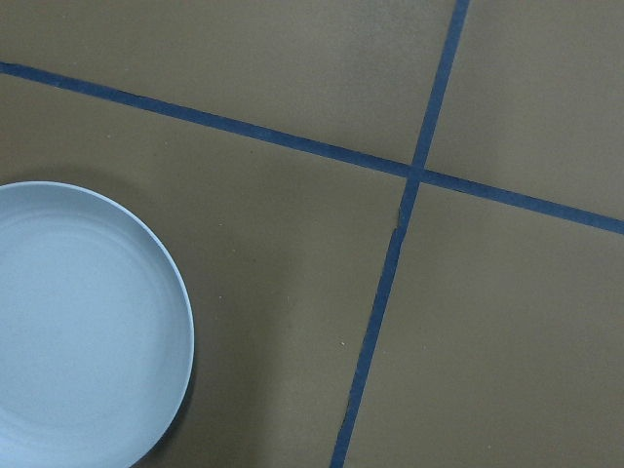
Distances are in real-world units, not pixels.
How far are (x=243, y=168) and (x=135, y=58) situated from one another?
4.74 inches

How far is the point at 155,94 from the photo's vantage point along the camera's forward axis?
1.151 ft

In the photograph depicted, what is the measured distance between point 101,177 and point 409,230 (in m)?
0.242

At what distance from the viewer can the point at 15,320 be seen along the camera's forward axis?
1.141 feet

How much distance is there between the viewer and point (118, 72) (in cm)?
35.2

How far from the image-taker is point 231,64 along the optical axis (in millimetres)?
349

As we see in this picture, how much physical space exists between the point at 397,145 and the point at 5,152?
30.8 centimetres

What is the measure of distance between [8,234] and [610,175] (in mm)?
462

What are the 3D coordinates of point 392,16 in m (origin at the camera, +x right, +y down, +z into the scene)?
(0.061, -0.166, 0.346)

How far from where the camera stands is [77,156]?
1.157ft

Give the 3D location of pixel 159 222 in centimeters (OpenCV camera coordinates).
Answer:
(-12.0, -0.8, 35.2)

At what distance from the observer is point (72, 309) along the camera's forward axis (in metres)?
0.348

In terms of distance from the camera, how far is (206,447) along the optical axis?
1.155 feet

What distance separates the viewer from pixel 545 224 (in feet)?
1.128

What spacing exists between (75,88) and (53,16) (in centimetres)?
6.0

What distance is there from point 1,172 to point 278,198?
8.66 inches

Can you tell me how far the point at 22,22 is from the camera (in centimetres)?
35.4

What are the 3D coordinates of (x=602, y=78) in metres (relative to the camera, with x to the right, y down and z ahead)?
(0.220, -0.118, 0.342)
